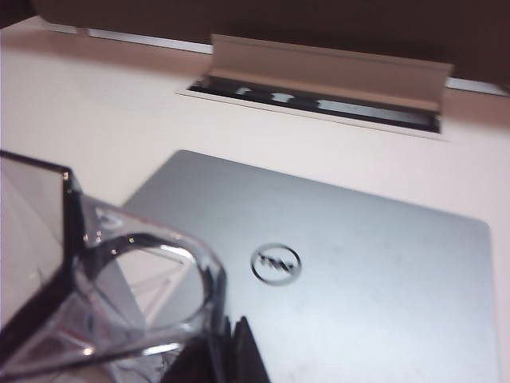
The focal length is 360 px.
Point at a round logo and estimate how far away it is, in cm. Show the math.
Position in the image: (275, 262)
Opposite edges: (251, 264), (300, 264)
Size in pixels = 300 - 251 = 49 px
Physical size ~ 4.0 cm
Depth = focal length * physical size / size in pixels = 360 * 4.0 / 49 = 29.4 cm
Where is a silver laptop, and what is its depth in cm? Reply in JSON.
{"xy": [356, 286], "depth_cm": 27.5}
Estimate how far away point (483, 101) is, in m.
0.53
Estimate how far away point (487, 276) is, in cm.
28.2
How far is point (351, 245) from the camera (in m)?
0.30
